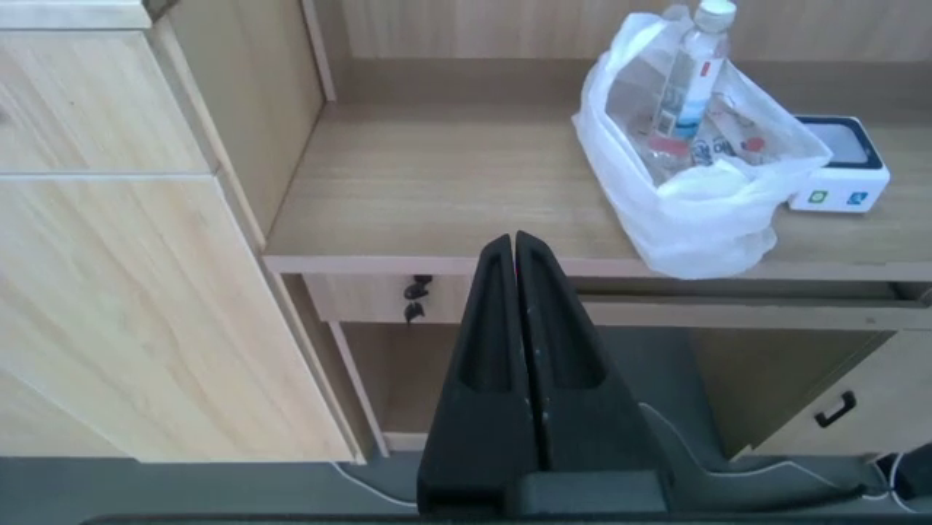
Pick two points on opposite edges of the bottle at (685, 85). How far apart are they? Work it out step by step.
Actual size ≈ 4.7 cm
Opposite edges: (668, 80), (710, 94)
Size in pixels = √((710 - 668)² + (94 - 80)²) = 44 px
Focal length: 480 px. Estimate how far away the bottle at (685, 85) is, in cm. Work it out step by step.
Depth = focal length × actual size / size in pixels = 480 × 4.7 / 44 = 51.3 cm
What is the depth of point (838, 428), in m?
0.779
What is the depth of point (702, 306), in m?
0.558
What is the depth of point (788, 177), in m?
0.447
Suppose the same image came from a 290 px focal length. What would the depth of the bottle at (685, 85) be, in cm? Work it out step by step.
Depth = focal length × actual size / size in pixels = 290 × 4.7 / 44 = 31.0 cm
